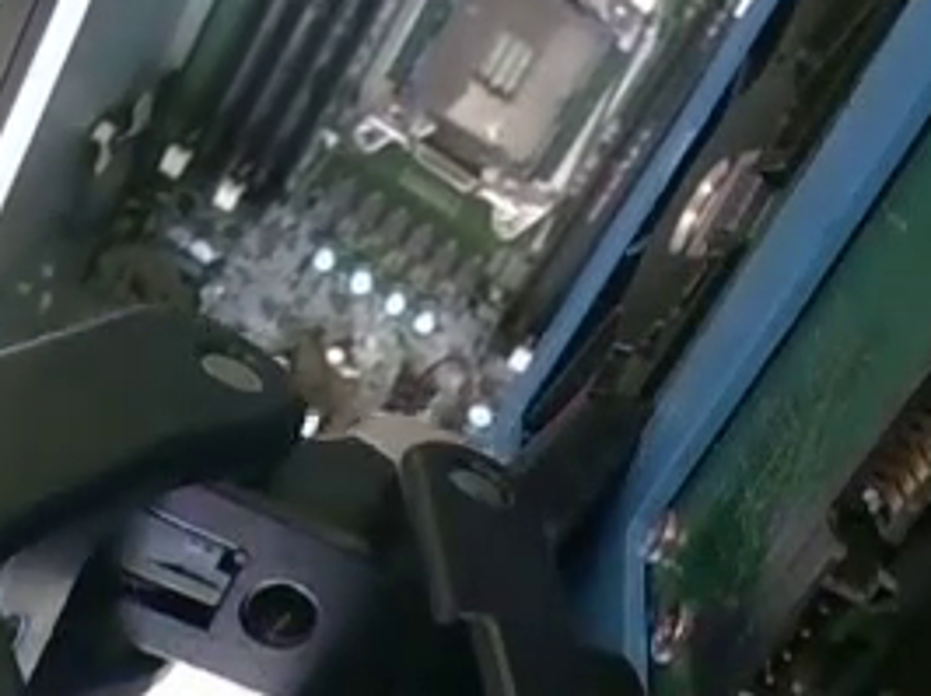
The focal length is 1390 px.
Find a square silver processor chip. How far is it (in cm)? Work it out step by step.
Location: (509, 64)
Opposite edges: (435, 36), (582, 109)
Span in pixels = √((582 − 435)² + (109 − 36)²) = 164 px
Real span ≈ 5.6 cm
Depth = focal length × real span / span in pixels = 1390 × 5.6 / 164 = 47.5 cm
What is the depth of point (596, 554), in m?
0.135
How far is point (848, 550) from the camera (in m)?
0.110
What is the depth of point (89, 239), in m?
0.481
